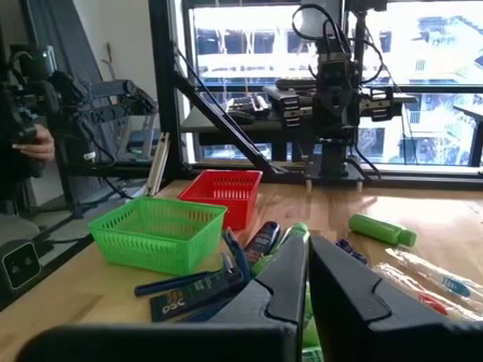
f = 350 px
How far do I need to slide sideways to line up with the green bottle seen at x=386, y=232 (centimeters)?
Estimate: 14.5 centimeters right.
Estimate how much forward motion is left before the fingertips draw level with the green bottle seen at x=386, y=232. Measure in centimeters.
Something like 35.5 centimeters.
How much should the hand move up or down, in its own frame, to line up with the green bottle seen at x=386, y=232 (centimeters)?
Go 18.4 centimeters down.
